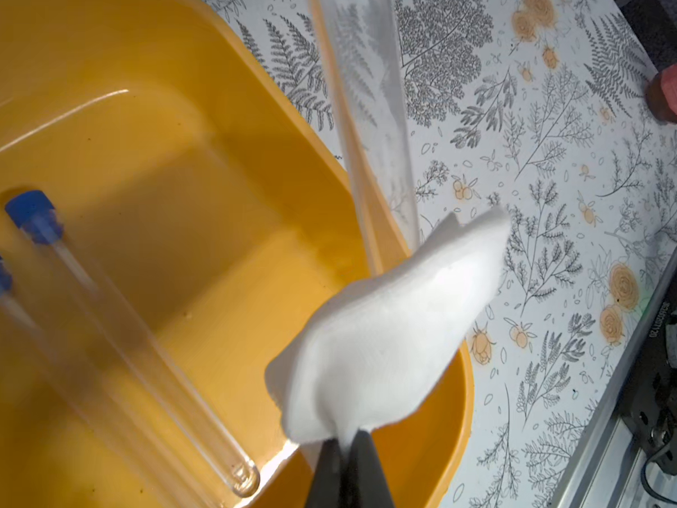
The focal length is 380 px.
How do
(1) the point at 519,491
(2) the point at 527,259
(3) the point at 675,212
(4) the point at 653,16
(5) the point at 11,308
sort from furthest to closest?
(4) the point at 653,16
(3) the point at 675,212
(2) the point at 527,259
(1) the point at 519,491
(5) the point at 11,308

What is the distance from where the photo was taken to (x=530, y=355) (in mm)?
279

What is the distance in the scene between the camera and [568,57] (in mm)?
368

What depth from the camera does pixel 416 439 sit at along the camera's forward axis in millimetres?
184

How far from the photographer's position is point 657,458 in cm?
30.2

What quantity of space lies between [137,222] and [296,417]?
14.0cm

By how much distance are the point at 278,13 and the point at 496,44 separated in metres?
0.20

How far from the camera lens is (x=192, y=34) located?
16.3 cm

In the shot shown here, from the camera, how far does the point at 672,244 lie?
37.9 cm

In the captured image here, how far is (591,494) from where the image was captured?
0.921ft

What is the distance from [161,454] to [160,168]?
0.423ft

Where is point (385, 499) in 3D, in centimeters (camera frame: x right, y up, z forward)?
(0.9, -4.4, 7.4)

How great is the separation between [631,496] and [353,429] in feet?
1.08

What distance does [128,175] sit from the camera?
0.19 meters

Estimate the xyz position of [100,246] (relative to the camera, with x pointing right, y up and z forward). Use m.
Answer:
(-0.113, 0.004, 0.181)

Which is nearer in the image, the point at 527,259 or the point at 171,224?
the point at 171,224

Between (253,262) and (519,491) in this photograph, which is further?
(519,491)

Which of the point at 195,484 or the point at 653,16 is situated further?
the point at 653,16

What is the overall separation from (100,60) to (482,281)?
19.1 centimetres

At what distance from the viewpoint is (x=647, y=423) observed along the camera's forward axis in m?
0.30

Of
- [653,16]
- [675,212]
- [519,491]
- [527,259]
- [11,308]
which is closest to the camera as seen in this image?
[11,308]

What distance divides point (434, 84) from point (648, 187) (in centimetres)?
26.4

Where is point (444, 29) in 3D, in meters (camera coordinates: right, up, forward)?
(0.088, 0.175, 0.305)
